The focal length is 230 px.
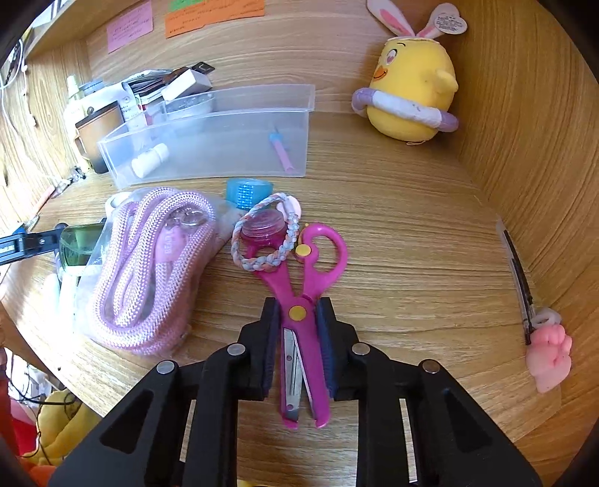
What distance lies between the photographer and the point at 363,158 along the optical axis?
0.257m

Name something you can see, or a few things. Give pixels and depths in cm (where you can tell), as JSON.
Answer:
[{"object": "pink pen", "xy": [281, 152], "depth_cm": 20.5}, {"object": "yellow plush", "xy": [412, 75], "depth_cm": 20.0}, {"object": "pink scissors", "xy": [310, 331], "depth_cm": 10.8}, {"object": "braided hair tie", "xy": [262, 240]}, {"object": "blue tape roll", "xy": [247, 191], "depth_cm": 17.0}, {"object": "bag", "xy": [150, 270], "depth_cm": 11.5}]

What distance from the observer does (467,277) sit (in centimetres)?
14.0

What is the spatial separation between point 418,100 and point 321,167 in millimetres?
159

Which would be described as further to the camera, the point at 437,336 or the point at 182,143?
the point at 182,143

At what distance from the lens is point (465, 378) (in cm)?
9.2

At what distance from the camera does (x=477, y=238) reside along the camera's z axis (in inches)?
6.54

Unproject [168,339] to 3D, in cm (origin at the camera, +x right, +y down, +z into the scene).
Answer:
(-6.8, 4.8, 10.3)

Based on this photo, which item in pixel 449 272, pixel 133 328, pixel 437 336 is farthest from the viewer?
pixel 449 272

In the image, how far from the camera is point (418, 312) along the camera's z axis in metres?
0.126

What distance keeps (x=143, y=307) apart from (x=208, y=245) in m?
0.055

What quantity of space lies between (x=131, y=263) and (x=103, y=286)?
0.024 metres

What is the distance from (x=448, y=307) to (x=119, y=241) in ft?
0.711

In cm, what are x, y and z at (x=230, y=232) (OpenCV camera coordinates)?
(-4.6, -1.2, 16.1)

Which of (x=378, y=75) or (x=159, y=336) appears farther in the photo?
(x=378, y=75)

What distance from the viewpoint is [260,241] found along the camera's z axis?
6.01 inches

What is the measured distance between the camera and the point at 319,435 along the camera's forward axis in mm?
84

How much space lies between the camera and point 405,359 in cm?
10.7
